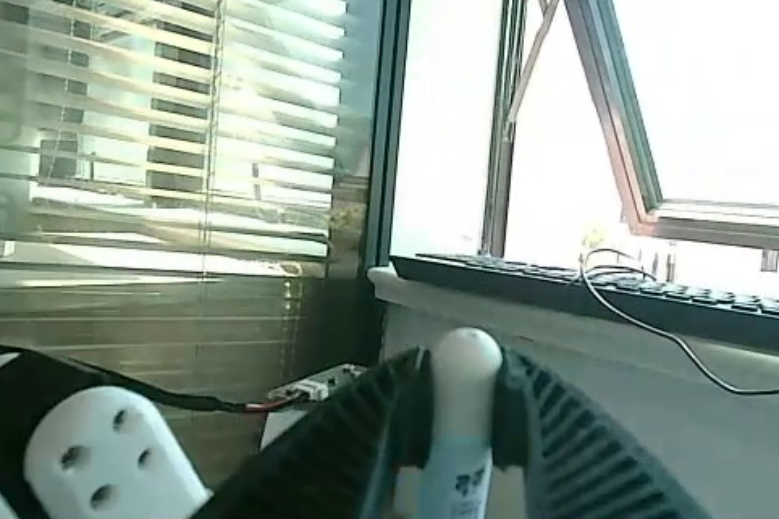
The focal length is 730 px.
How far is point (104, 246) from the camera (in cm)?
65.1
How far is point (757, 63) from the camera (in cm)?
91.6
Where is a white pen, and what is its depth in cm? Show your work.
Pixel: (453, 485)
Edges: (424, 470), (489, 478)
Size in pixels = sqrt((489 - 424)^2 + (478 - 470)^2) = 65 px
Actual size ≈ 1.2 cm
Depth = focal length * actual size / size in pixels = 730 * 1.2 / 65 = 13.5 cm
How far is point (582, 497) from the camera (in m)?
0.092
